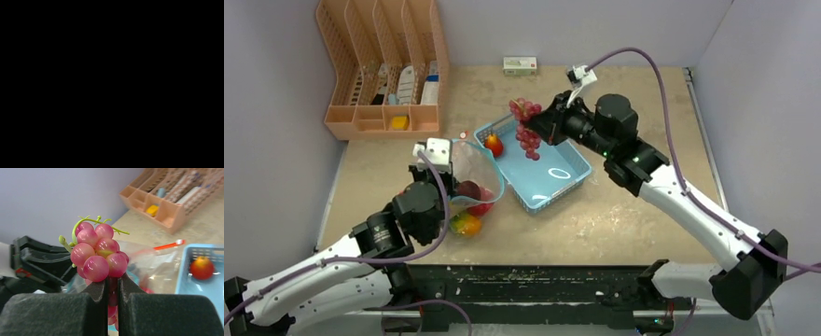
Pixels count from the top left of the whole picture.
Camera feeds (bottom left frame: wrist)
[request] What does the red-orange fruit at (202, 267) measure across, in mm? Digits only.
[reply] 59
[request] Quick one: depth of the blue basket at (213, 252), in mm? Digits only.
[reply] 357
